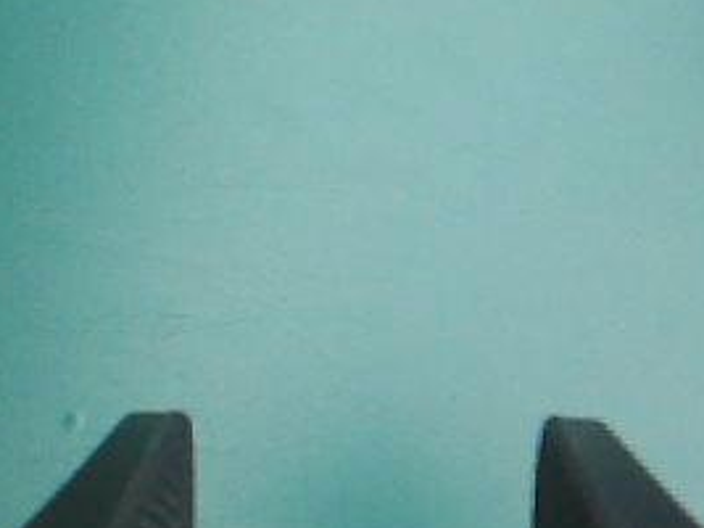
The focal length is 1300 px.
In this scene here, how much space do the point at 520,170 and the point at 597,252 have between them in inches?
1.22

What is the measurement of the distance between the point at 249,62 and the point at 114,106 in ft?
0.132

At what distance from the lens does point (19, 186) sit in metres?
0.365

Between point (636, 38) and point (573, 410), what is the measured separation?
108 millimetres

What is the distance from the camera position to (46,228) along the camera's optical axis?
36.3cm

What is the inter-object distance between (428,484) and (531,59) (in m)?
0.122

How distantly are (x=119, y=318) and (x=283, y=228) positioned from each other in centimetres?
5.1

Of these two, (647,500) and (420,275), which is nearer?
(647,500)

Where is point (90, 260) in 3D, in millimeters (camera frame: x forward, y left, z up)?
(361, 72, 1)

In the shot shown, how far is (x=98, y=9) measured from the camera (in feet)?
1.227

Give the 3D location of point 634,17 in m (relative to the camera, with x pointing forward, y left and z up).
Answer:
(0.372, -0.081, 0.071)

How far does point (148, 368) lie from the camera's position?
1.168 ft

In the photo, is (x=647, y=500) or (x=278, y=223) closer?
(x=647, y=500)

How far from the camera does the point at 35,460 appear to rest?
35.2 cm

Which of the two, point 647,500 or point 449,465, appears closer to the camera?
point 647,500

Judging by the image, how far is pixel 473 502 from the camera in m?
0.348

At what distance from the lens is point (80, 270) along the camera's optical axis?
1.184 ft

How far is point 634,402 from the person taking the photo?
0.352 m

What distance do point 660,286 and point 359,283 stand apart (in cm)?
8.2

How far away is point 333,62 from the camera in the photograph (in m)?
0.371

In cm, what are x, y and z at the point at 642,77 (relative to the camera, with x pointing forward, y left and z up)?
(36.9, -8.3, 5.3)
